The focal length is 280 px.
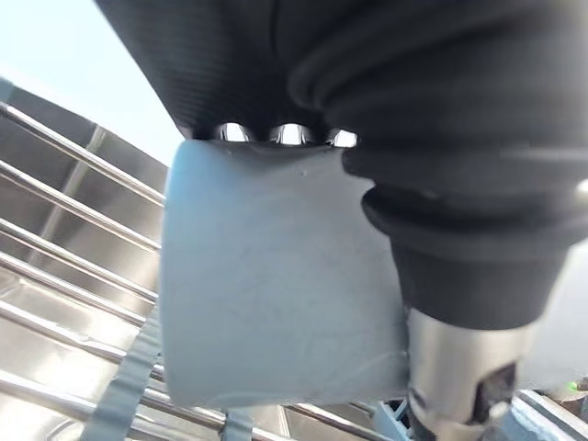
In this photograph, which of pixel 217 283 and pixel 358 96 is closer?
pixel 358 96

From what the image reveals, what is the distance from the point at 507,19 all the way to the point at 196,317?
3.32 inches

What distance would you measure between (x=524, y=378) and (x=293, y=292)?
0.08 meters

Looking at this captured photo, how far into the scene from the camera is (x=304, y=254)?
0.08m

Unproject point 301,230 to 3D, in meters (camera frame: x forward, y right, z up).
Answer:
(0.078, 0.000, 0.000)

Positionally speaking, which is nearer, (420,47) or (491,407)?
(420,47)

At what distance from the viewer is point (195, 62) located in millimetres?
62

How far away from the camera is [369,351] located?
0.08m

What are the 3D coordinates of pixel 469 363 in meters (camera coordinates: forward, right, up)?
(0.065, 0.039, -0.031)

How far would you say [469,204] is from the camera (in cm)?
4.9

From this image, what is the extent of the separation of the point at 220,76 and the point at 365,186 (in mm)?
48

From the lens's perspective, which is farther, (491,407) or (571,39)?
(491,407)

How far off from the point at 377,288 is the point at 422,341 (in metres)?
0.02

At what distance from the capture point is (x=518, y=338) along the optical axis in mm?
63

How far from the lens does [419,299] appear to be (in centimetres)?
6.5

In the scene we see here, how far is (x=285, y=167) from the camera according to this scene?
84 mm

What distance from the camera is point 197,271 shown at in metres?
0.07

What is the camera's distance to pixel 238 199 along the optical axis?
0.08 meters

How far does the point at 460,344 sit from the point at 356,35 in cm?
6.5

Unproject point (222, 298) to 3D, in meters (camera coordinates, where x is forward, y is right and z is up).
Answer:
(0.074, -0.021, -0.018)
